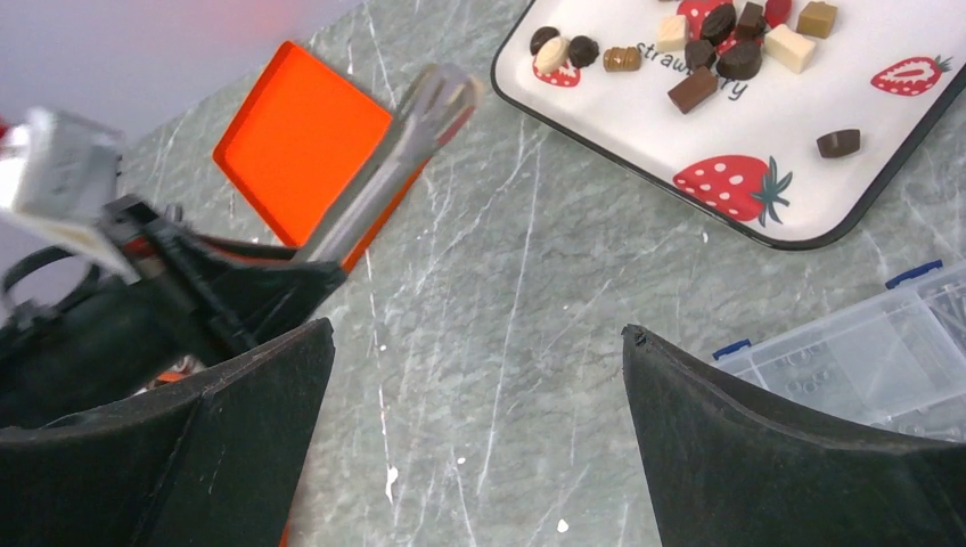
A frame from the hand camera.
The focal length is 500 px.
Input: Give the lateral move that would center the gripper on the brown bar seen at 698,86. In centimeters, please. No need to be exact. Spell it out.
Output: right eighteen centimetres
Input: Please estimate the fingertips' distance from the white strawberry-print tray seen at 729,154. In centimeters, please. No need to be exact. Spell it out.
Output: thirty-four centimetres
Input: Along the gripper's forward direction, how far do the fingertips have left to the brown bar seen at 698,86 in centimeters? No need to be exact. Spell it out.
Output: thirty centimetres
